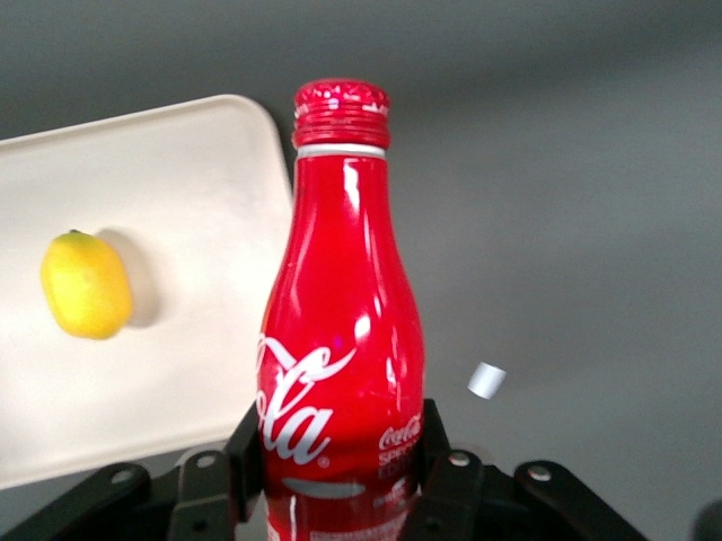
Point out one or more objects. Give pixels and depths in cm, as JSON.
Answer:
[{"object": "cream-beige tray", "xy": [193, 204], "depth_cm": 33.7}, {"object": "bottle", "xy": [344, 338], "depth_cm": 10.9}]

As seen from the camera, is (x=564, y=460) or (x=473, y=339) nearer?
(x=473, y=339)

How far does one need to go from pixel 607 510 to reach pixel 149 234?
13.49 inches

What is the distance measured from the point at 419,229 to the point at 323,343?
25.4cm

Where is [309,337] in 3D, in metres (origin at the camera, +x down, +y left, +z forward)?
(0.017, 0.014, 0.109)

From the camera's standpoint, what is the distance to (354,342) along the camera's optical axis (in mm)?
109

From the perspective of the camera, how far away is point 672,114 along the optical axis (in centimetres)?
34.8

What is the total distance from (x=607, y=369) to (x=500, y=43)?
0.288m

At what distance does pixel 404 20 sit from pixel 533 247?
204 millimetres

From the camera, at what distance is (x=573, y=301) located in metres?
0.369

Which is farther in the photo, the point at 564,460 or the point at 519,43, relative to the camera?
the point at 564,460

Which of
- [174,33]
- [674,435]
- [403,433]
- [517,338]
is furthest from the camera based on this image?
[674,435]

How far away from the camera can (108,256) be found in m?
0.318

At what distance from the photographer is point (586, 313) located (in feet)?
1.218

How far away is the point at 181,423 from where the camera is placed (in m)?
0.365

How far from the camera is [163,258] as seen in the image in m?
0.343

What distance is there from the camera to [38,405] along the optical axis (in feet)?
1.167

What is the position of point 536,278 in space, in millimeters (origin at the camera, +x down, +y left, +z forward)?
(7, -142, 363)
